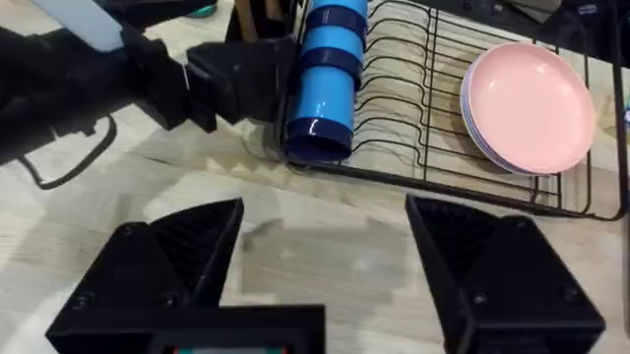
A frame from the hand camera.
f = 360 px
Operator: How far does the camera sit from pixel 336,82? Answer in a sentence.
Robot: The z-distance from the camera to pixel 336,82 is 14.8 inches.
Operator: Give me the range from the camera to pixel 379,117. Answer in a sentence.
Robot: Pixel 379,117 appears at a camera distance of 18.5 inches.
Operator: Pixel 260,167: more than 7 inches from the lens or not? Yes or no?
Robot: Yes.
Operator: Does pixel 115,55 sit beyond the 20 inches mark from the camera? Yes or no?
Robot: No.
Operator: Please compute the straight-line distance between pixel 260,167 and pixel 336,82. Tell me briefly.
Robot: Straight-line distance, pixel 260,167 to pixel 336,82: 5.4 inches.
Operator: How far from the camera would you say pixel 453,83 is? Answer in a sentence.
Robot: The camera sees pixel 453,83 at a depth of 19.8 inches.
Operator: I need the actual distance from pixel 267,193 to pixel 279,279, not the on-screen one. Answer in a sentence.
Robot: The distance from pixel 267,193 to pixel 279,279 is 3.9 inches.
Operator: Distance of pixel 279,279 from the lens? Answer in a sentence.
Robot: The range from the camera to pixel 279,279 is 16.0 inches.
